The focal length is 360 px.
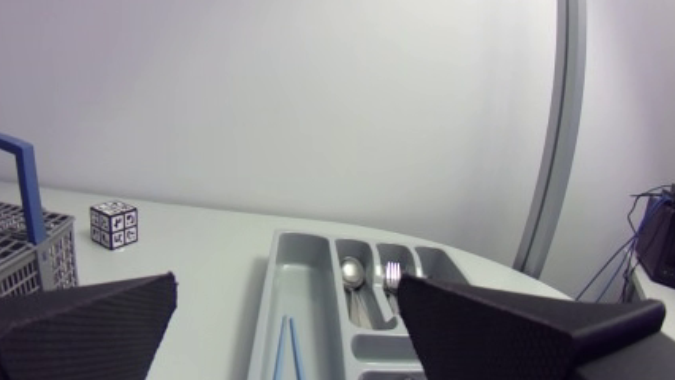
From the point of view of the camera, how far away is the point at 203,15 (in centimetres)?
67.1

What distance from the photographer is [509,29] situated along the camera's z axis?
0.790 meters

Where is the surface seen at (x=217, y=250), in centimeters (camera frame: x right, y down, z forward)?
(-19.6, 10.2, 56.7)

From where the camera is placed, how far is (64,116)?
665 mm

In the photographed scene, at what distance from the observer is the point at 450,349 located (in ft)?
0.243

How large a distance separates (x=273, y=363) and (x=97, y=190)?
66.9 cm

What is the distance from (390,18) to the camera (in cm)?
74.1

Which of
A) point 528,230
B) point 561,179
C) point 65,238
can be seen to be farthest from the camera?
point 528,230

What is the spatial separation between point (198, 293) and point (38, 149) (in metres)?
0.655

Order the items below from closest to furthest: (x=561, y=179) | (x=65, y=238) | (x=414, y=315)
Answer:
1. (x=414, y=315)
2. (x=65, y=238)
3. (x=561, y=179)

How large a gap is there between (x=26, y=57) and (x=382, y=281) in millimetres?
958

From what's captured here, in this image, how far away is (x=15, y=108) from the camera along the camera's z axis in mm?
626

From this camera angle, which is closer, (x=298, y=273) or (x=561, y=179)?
(x=298, y=273)

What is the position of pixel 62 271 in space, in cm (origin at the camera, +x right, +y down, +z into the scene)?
(-28.2, 8.7, 28.8)

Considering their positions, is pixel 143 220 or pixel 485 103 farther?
pixel 485 103

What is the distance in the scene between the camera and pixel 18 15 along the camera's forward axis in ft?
1.841

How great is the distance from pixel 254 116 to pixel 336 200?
26.6cm

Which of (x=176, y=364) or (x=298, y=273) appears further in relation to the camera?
(x=298, y=273)

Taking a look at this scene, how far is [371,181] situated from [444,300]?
2.483 ft

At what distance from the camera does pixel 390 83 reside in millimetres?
780

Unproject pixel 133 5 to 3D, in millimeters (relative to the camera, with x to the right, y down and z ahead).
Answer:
(-440, -419, 633)

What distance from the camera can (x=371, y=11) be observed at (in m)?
0.731

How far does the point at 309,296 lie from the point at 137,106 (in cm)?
56.9
